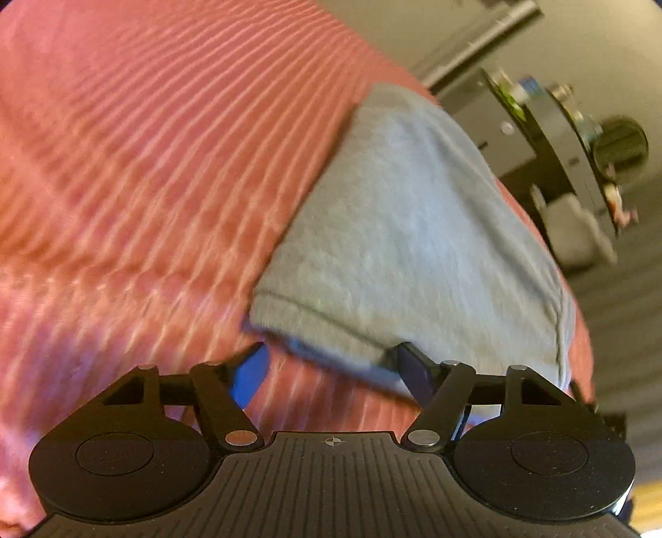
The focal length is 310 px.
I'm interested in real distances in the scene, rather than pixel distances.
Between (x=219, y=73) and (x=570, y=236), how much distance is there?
1616 mm

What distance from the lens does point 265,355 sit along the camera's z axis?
13.5 centimetres

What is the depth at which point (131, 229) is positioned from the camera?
0.428 feet

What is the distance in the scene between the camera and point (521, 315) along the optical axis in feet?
0.79

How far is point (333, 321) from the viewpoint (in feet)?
0.46

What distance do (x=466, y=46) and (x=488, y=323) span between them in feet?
5.32

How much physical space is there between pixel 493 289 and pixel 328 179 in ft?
0.54

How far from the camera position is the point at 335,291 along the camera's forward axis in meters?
0.14

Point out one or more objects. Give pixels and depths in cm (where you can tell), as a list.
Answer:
- pink ribbed bedspread [145, 174]: 14.2 cm
- round mirror [616, 145]
- grey pants [413, 231]: 18.9 cm
- white chair [575, 236]: 114.7 cm

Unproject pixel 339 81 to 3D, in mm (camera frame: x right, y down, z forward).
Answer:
(13, -209, 291)

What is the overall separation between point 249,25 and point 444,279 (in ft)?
1.04

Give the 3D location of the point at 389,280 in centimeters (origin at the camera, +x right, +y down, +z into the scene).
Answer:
(3.3, 0.4, 16.4)

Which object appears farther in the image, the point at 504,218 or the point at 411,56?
the point at 411,56

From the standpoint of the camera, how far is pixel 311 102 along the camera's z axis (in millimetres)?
248

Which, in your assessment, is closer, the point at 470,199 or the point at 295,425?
the point at 295,425

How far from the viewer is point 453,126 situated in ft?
0.83

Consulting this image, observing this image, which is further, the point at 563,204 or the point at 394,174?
the point at 563,204

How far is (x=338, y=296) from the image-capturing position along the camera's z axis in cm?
14.3
